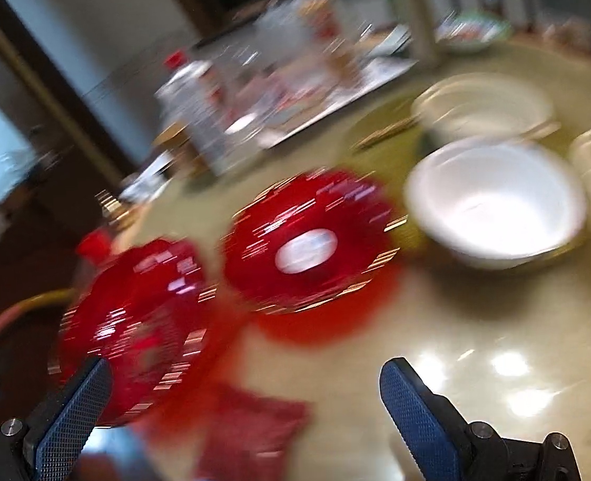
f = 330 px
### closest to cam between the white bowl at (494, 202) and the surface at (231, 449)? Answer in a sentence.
Comparing the white bowl at (494, 202) with the surface at (231, 449), the nearer to the camera is the surface at (231, 449).

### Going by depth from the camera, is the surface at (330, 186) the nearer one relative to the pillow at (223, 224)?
This photo doesn't show any pillow.

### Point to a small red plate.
(309, 244)

